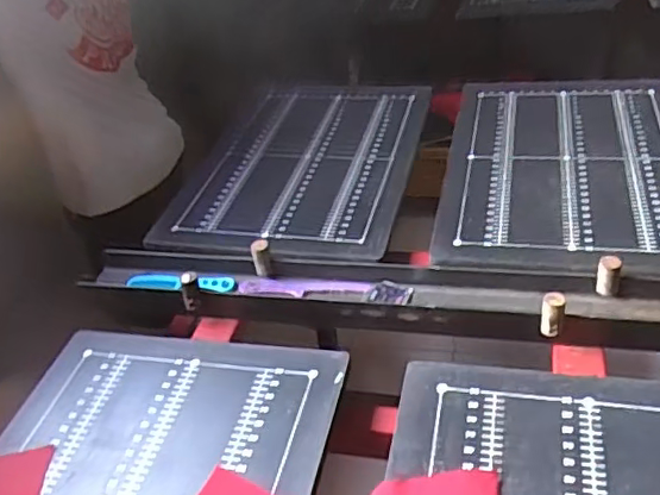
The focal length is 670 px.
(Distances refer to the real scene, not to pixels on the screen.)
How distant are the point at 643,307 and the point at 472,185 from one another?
14.54 inches

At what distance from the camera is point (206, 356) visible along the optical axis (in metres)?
0.895

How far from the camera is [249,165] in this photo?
4.201 ft

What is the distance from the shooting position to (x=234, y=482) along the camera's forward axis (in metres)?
0.727

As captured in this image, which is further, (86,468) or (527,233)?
(527,233)

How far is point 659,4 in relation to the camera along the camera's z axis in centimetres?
181.6

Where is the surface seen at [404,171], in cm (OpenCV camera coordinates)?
(13.6, -13.7, 122.6)

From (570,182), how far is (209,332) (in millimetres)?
635

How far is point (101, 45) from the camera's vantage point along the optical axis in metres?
1.260

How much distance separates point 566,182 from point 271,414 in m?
0.643

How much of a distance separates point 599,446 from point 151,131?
3.560 ft

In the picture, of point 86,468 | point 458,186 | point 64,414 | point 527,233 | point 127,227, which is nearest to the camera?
point 86,468

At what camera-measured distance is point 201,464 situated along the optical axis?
750mm

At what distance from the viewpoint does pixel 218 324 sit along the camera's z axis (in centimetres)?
95.9

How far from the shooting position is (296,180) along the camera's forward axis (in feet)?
4.024

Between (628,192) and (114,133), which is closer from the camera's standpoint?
(628,192)

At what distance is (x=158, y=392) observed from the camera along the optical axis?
2.770 ft

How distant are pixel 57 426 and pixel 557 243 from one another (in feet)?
2.379

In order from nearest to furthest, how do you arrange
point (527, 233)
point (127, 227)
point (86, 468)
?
point (86, 468) → point (527, 233) → point (127, 227)

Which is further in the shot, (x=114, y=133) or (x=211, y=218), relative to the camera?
(x=114, y=133)

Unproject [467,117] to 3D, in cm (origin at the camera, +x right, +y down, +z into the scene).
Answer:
(28.0, -26.4, 136.7)

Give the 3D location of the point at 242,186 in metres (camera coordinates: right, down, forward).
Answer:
(-0.161, -0.112, 1.229)

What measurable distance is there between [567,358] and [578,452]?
160mm
